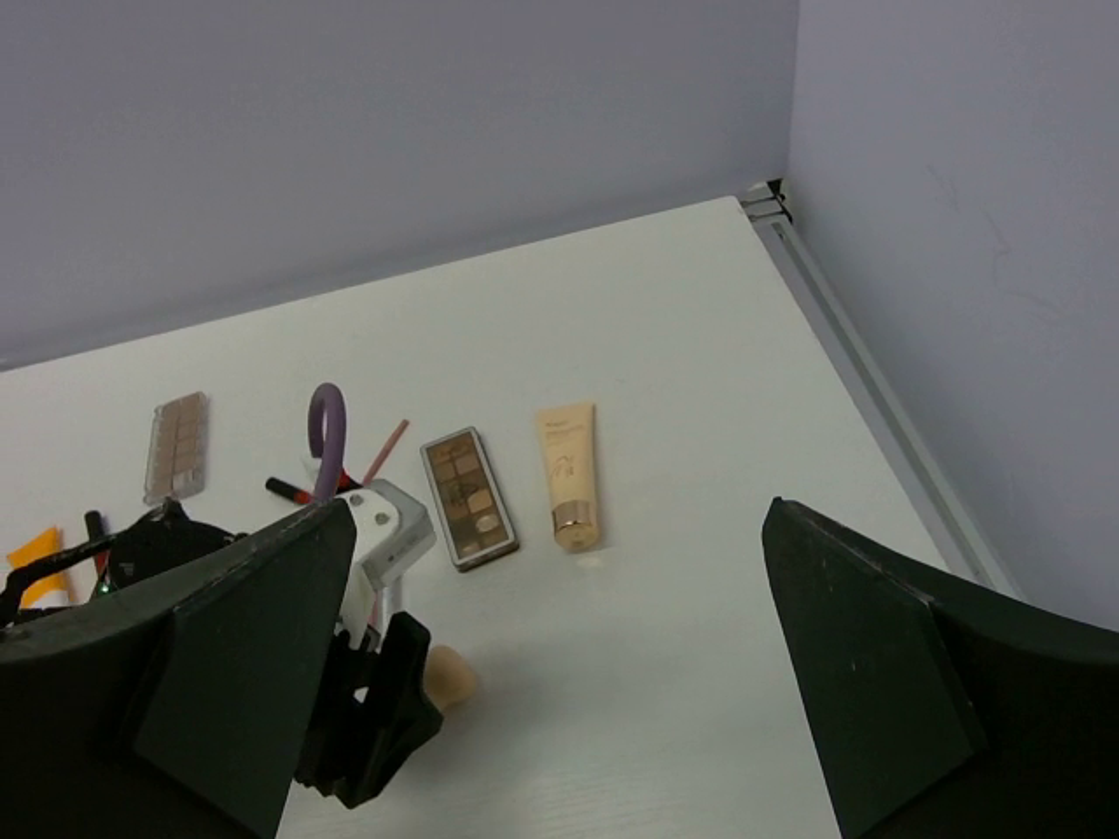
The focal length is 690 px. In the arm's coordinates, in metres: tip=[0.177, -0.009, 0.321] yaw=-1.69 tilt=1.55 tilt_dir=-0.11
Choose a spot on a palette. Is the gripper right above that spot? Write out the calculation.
Palette: at (479, 533)
Spot straight below the gripper: (662, 809)
Gap right in the picture ≈ -0.123 m
Gap up in the picture ≈ 0.192 m
Picture right, in the arm's axes = (cos(yaw), sin(yaw)) = (cos(-1.69), sin(-1.69)) = (-0.119, -0.993)
Picture up, in the arm's axes = (-sin(yaw), cos(yaw)) = (0.993, -0.119)
Move = gap right × picture right + gap up × picture up = -0.123 × (-0.119, -0.993) + 0.192 × (0.993, -0.119) = (0.205, 0.099) m
Target = tip + move = (0.177, -0.009) + (0.205, 0.099) = (0.382, 0.090) m
Length of the move = √(0.205² + 0.099²) = 0.228 m
Lined up (within 0.02 m)? 0.228 ≥ 0.02, so no
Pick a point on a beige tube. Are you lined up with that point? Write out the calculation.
Beige tube: at (565, 429)
Spot straight below the gripper: (662, 809)
Gap right in the picture ≈ -0.054 m
Gap up in the picture ≈ 0.280 m
Picture right, in the arm's axes = (cos(yaw), sin(yaw)) = (cos(-1.69), sin(-1.69)) = (-0.119, -0.993)
Picture up, in the arm's axes = (-sin(yaw), cos(yaw)) = (0.993, -0.119)
Move = gap right × picture right + gap up × picture up = -0.054 × (-0.119, -0.993) + 0.280 × (0.993, -0.119) = (0.284, 0.020) m
Target = tip + move = (0.177, -0.009) + (0.284, 0.020) = (0.461, 0.011) m
Length of the move = √(0.284² + 0.020²) = 0.285 m
Lined up (within 0.02 m)? 0.285 ≥ 0.02, so no
